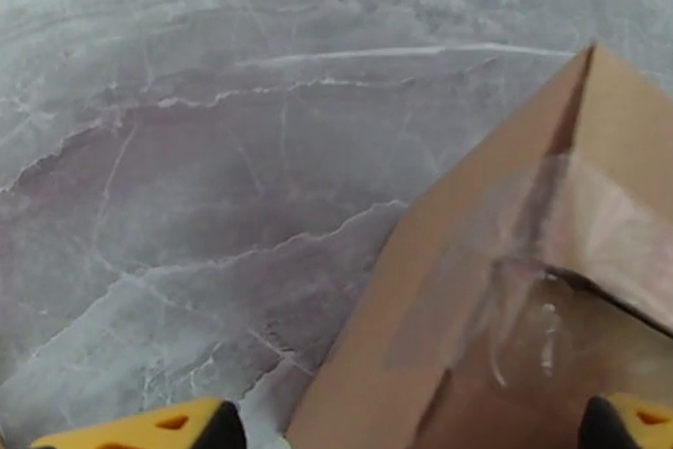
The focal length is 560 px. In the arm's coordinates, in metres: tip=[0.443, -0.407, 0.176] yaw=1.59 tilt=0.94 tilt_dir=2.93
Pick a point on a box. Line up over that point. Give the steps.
Box: at (413, 447)
Going straight down, the gripper lands at: (420, 419)
Gap right in the image ≈ 0.000 m
Gap up in the image ≈ -0.006 m
Image right, in the arm's axes = (cos(yaw), sin(yaw)) = (cos(1.59), sin(1.59)) = (-0.019, 1.000)
Image up, in the arm's axes = (-sin(yaw), cos(yaw)) = (-1.000, -0.019)
Move = gap right * image right + gap up * image up = 0.000 * (-0.019, 1.000) + (-0.006) * (-1.000, -0.019) = (0.006, 0.000) m
Goal = tip + move = (0.443, -0.407) + (0.006, 0.000) = (0.449, -0.407) m
Distance to move = sqrt(0.006^2 + 0.000^2) = 0.006 m
Lined up to begin with (within 0.02 m)? 0.006 < 0.02, so yes
